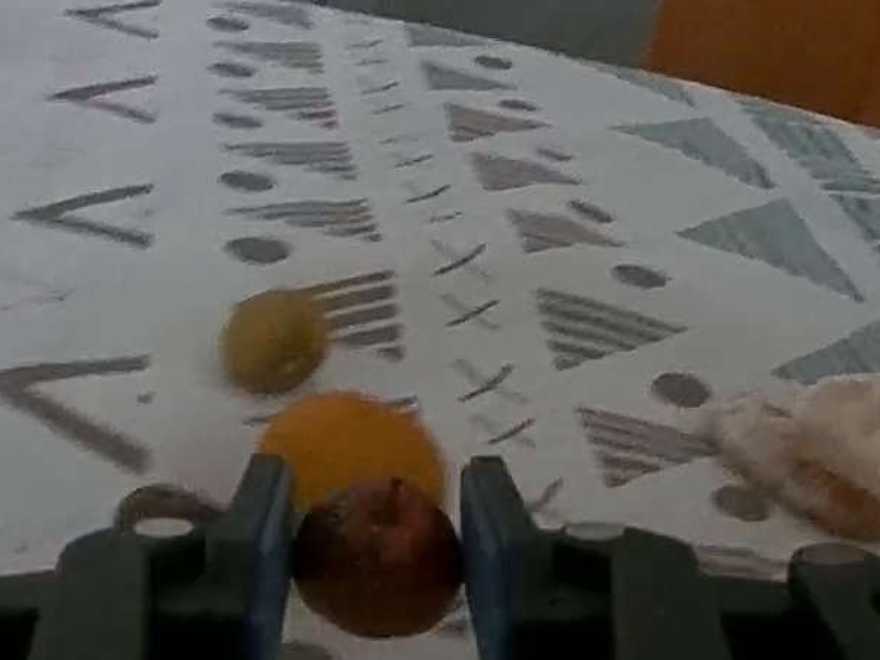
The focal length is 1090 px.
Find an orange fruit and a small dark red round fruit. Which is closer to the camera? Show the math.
Orange fruit: pixel (341, 439), depth ≈ 22.5 cm
Small dark red round fruit: pixel (374, 559), depth ≈ 12.4 cm
Comparison: 12.4 < 22.5
Closer to the camera: small dark red round fruit
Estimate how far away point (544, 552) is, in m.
0.107
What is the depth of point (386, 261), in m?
0.334
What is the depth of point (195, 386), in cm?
27.2
